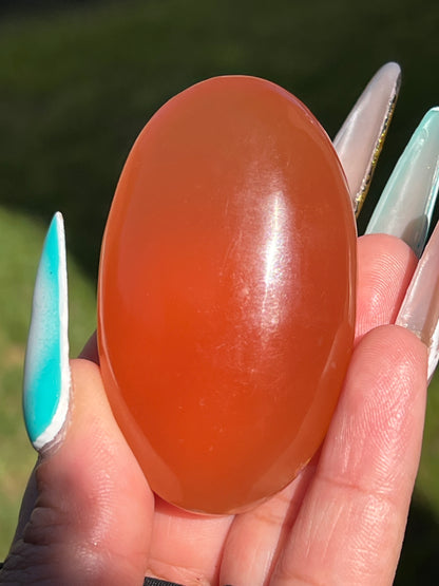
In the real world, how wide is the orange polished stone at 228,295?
4.0 centimetres
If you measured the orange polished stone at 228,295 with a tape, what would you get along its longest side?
7.0 centimetres
